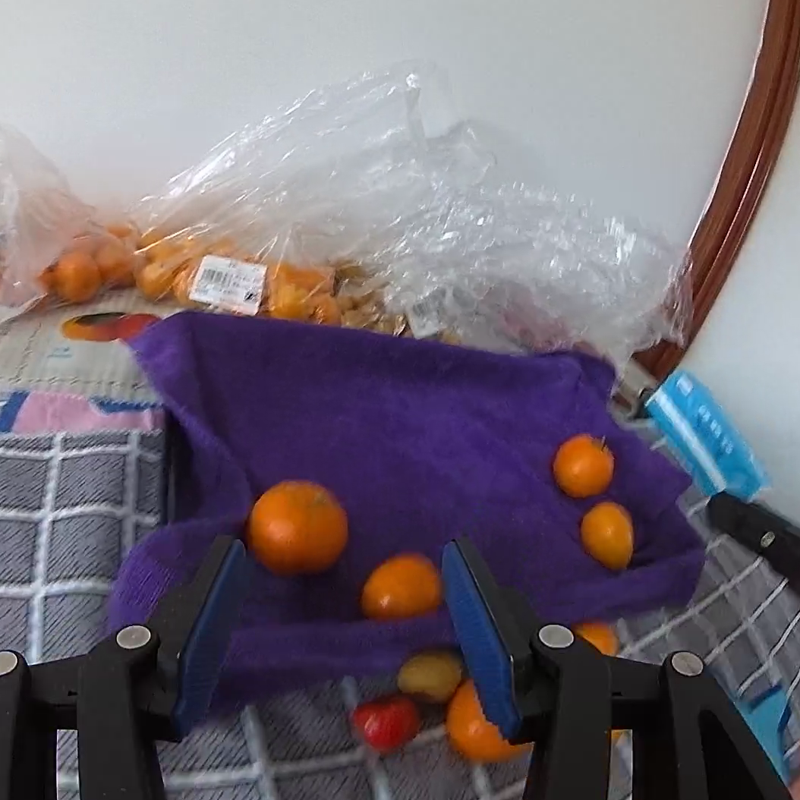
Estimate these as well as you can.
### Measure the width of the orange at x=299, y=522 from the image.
That'd be about 1.6 inches.

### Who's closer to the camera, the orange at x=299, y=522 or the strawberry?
The strawberry is closer to the camera.

